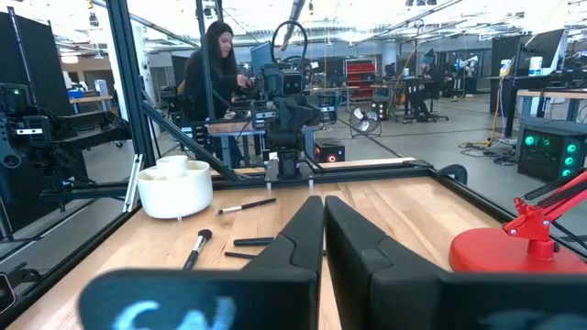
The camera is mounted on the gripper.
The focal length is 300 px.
- lens-to-spot at <491, 267> distance: 0.37 m
- deeper object, the spot at <465, 76> vs the spot at <524, 250>: the spot at <465, 76>
- distance from the spot at <524, 250> to the spot at <542, 157>: 3.23 m
- the spot at <406, 53> camera range: 4.75 m
- camera range to the spot at <542, 157>: 2.84 m
